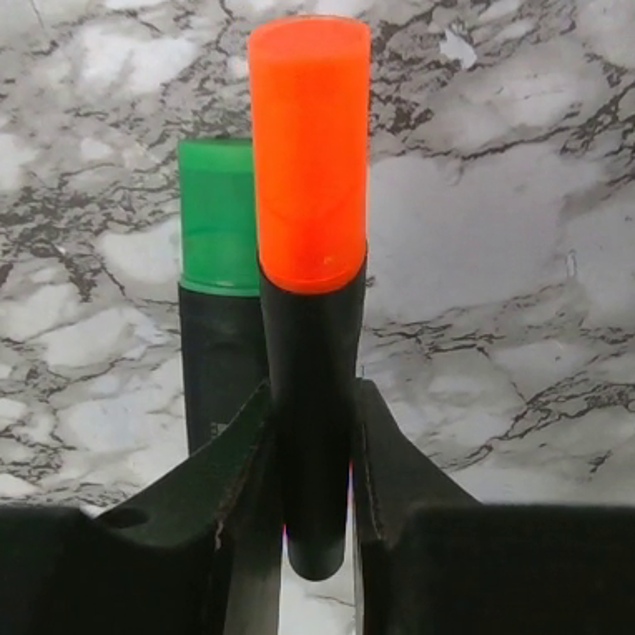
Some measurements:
### Determine whether the orange-capped black marker at (310, 77) is narrower than 32 mm. (Y/N)
Y

